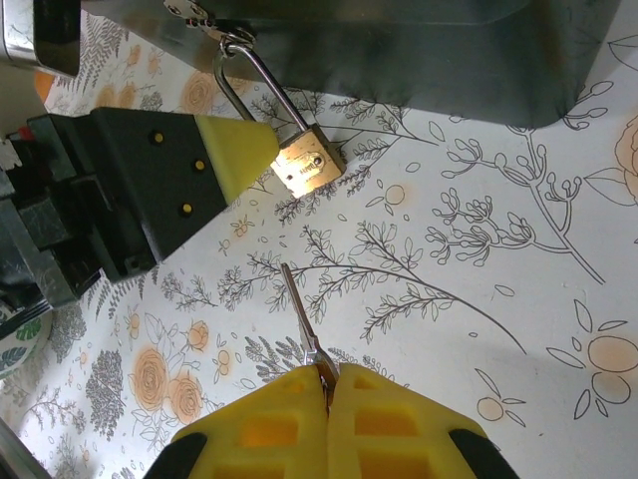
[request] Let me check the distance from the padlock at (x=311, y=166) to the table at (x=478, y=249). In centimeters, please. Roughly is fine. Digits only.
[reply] 8
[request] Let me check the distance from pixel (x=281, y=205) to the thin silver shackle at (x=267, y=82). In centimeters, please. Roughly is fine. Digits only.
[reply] 6
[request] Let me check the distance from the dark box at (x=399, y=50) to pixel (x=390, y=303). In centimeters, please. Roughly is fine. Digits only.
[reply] 10
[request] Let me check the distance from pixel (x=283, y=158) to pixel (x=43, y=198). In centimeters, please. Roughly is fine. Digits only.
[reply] 9
